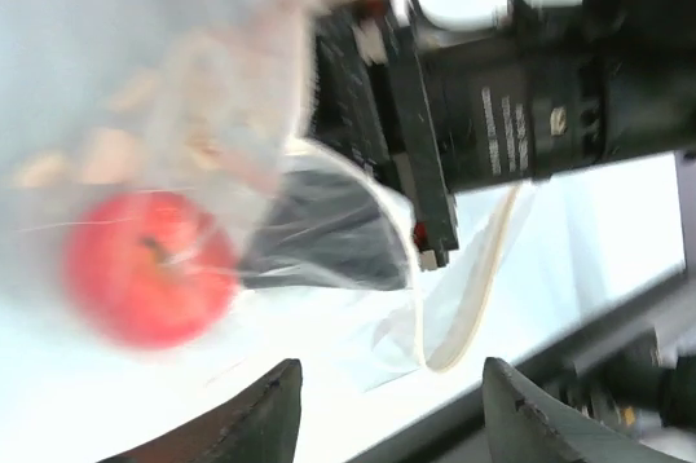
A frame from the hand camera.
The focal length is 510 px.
the red ball_width = 8 cm.
the red ball distance from lens = 28 cm.
